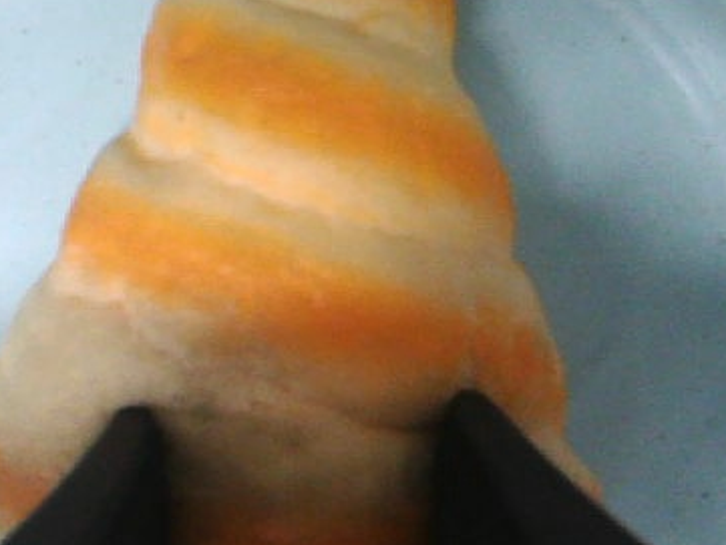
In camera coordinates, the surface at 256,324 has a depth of 4.4 inches.
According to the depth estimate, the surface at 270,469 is 4.4 inches from the camera.
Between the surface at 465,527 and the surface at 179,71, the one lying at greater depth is the surface at 179,71.
